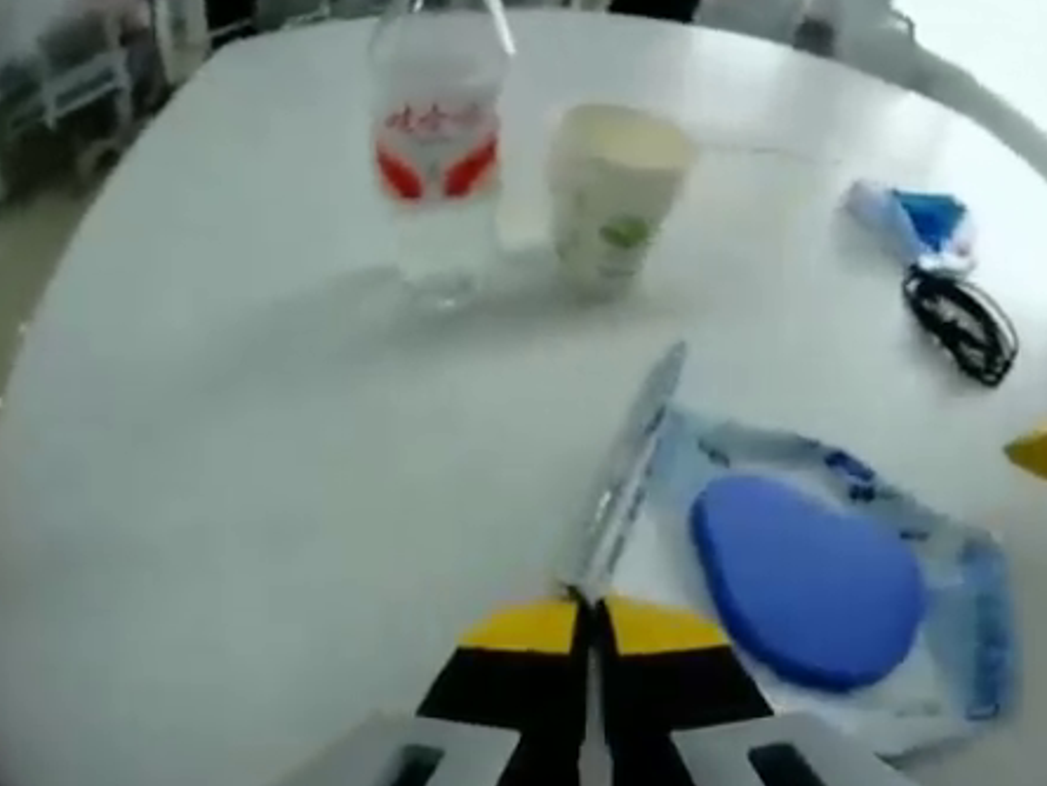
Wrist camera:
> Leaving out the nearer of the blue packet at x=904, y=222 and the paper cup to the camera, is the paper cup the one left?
No
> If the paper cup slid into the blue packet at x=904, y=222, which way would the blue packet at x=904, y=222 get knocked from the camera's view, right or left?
Right
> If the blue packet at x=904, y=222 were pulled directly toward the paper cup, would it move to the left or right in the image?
Left
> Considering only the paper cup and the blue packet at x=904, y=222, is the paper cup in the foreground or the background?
The foreground
